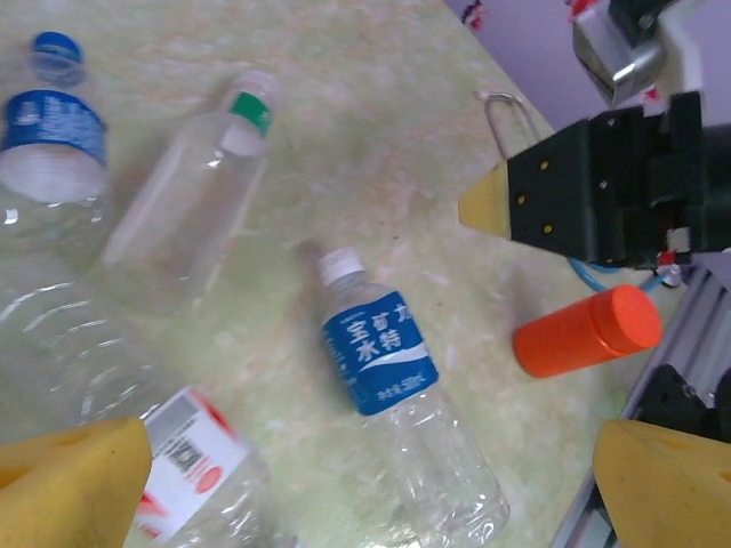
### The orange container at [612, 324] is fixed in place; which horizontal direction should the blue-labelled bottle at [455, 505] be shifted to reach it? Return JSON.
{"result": "right"}

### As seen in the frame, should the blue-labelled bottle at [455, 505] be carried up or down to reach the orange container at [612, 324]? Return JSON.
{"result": "up"}

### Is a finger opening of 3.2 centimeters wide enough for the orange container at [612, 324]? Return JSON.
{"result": false}

